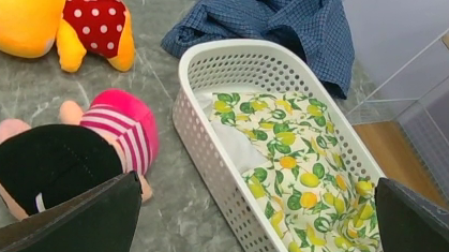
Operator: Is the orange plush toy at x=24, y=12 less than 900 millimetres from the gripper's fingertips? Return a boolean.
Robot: true
